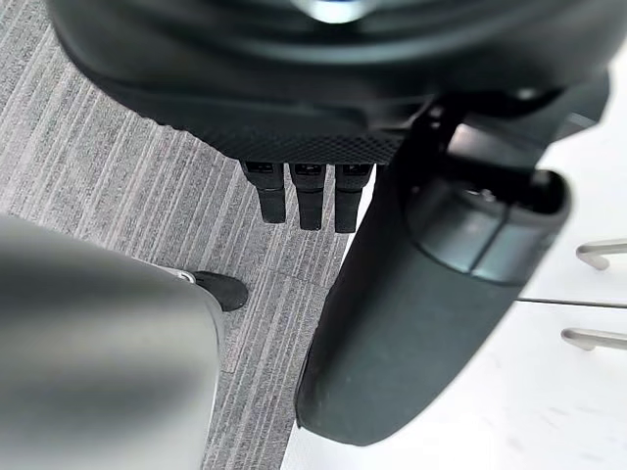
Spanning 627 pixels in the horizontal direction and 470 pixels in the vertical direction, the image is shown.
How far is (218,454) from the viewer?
524 millimetres

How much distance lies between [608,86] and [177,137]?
628 mm

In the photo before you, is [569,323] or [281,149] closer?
[281,149]

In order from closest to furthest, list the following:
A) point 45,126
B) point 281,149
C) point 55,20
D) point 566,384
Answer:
point 55,20, point 281,149, point 566,384, point 45,126

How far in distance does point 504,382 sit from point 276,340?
41.8 centimetres

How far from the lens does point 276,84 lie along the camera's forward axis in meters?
0.045

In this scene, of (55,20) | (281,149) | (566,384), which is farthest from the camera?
(566,384)

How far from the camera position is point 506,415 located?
239 millimetres

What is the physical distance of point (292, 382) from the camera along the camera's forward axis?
58.1cm

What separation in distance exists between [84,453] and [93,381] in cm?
3.6

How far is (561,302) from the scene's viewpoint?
230 millimetres

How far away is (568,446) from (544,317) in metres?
0.090

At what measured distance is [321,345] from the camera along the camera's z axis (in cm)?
6.2

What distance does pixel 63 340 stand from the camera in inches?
3.77

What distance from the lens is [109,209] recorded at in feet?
1.642

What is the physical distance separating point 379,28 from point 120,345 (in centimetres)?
13.1

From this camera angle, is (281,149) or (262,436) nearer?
(281,149)

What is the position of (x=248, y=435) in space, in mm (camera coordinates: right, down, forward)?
(-150, 348, 545)

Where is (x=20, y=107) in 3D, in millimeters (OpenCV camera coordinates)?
(-512, -236, 468)

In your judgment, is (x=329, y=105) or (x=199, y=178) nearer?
(x=329, y=105)

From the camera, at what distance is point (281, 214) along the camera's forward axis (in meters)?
0.158

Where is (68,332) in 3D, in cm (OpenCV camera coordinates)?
(-8.8, 2.8, 9.8)

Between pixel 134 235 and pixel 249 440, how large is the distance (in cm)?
42.8
